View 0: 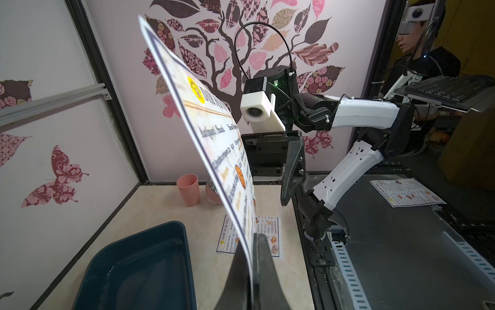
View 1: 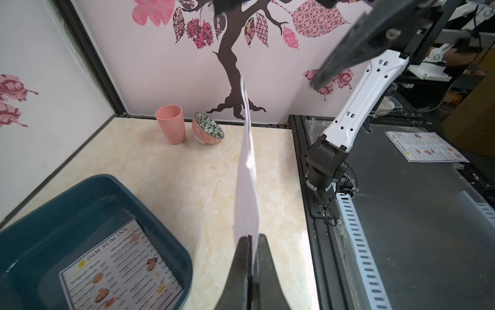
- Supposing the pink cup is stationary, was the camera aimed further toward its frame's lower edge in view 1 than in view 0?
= yes
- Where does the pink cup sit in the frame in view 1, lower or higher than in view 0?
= higher
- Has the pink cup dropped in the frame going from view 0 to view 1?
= no
